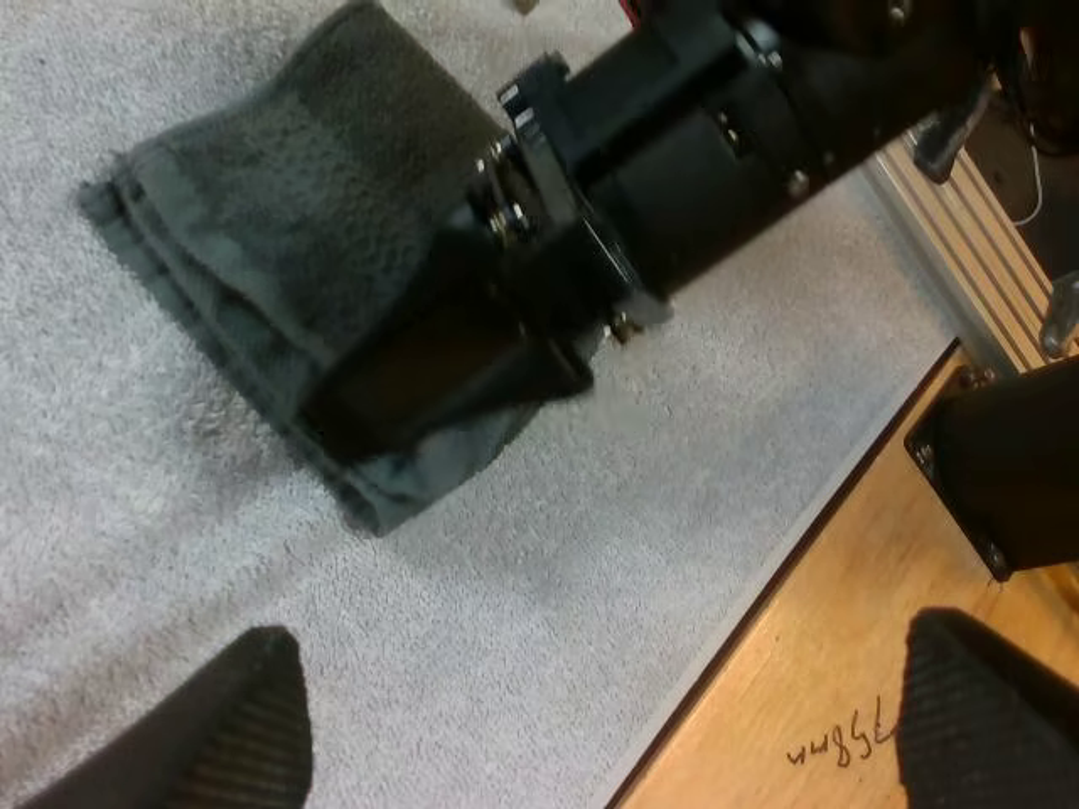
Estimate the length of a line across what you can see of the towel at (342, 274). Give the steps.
Actual size ≈ 12.1 cm
Endpoints: (230, 376), (488, 144)
Apparent size = √((488 - 230)² + (376 - 144)²) = 347 px
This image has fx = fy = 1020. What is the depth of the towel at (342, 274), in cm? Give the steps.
Distance = focal length × actual size / apparent size = 1020 × 12.1 / 347 = 35.6 cm
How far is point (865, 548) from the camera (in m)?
0.456
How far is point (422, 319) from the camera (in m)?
0.239
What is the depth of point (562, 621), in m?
0.365
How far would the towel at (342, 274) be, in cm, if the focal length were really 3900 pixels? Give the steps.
Distance = focal length × actual size / apparent size = 3900 × 12.1 / 347 = 136.0 cm
